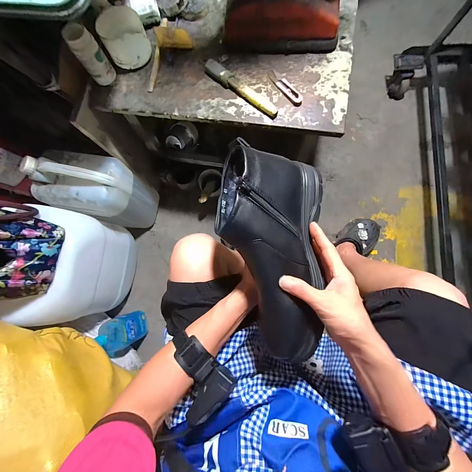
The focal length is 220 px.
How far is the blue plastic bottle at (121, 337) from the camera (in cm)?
67.6
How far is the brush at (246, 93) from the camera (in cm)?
46.0
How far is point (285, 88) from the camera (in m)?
0.456
